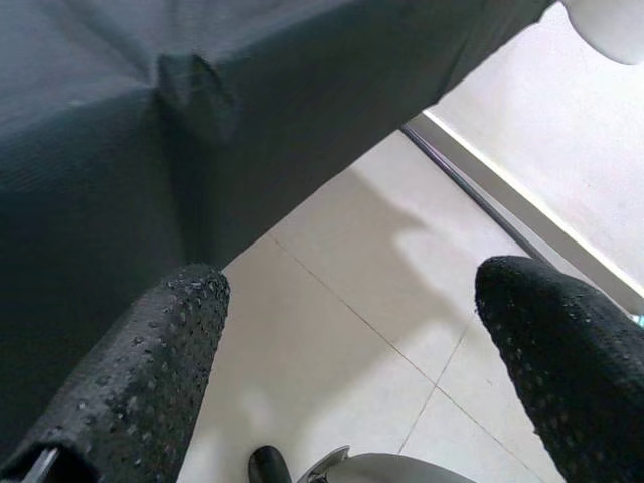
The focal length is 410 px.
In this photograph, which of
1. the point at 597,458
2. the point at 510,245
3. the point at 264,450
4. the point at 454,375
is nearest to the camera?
the point at 597,458

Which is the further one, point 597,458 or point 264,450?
point 264,450

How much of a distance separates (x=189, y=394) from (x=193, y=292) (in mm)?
20

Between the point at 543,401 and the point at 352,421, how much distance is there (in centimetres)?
78.1

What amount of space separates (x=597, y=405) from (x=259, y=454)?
71.4cm

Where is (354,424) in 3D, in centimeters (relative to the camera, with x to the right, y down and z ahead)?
(6.0, 37.0, 77.8)

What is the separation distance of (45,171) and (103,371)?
0.243ft

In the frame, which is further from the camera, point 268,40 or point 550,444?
point 268,40

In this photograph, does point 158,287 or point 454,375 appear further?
point 454,375

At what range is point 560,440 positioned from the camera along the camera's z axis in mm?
69

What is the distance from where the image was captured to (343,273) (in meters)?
0.921

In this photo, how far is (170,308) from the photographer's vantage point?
7.3cm

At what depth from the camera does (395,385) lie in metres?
0.841

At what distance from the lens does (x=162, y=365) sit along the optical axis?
6.5 centimetres

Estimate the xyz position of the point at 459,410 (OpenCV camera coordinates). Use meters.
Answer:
(0.292, 0.380, 0.860)

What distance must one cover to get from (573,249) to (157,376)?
1241 mm

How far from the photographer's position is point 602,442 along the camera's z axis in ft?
0.199

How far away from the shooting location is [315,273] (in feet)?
2.943

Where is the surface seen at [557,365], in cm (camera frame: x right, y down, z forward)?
(4.1, 2.3, 7.0)

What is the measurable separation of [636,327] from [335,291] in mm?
837

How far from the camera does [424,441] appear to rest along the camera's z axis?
0.804 m

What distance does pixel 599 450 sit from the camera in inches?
2.41

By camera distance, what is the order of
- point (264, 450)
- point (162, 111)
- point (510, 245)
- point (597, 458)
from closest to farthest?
point (597, 458) → point (162, 111) → point (264, 450) → point (510, 245)
